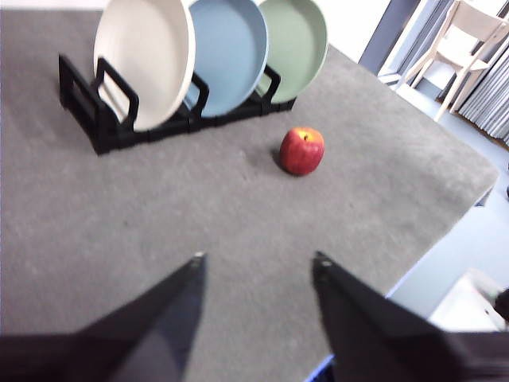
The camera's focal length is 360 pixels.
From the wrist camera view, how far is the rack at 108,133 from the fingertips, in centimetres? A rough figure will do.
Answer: 43
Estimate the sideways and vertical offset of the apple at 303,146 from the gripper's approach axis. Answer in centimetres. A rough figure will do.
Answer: 7 right, then 6 down
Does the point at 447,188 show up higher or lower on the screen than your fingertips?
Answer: higher
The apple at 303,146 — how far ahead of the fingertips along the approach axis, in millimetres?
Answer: 440
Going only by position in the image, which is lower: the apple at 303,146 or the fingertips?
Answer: the fingertips
